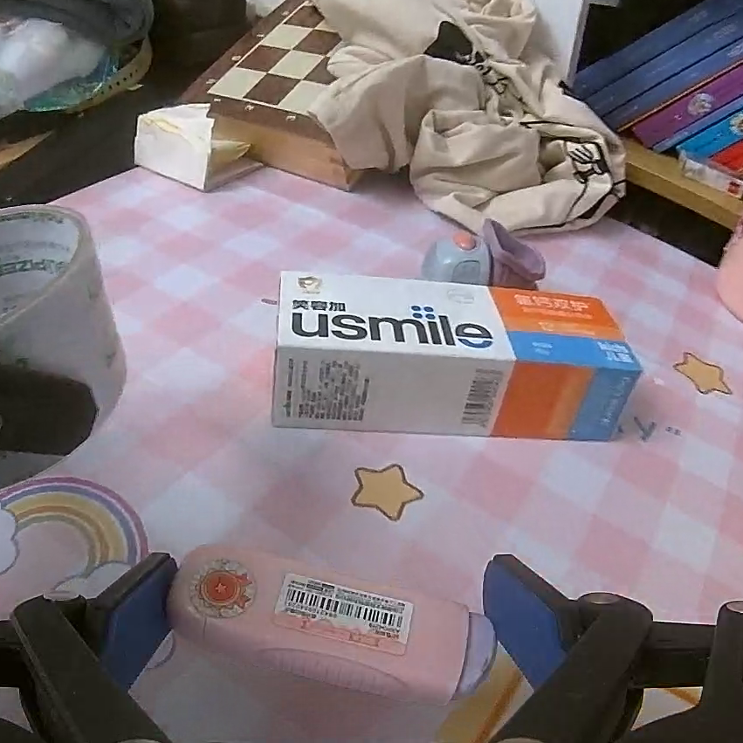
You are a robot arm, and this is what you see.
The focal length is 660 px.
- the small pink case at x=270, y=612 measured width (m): 0.022
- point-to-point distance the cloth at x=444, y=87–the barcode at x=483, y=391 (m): 0.236
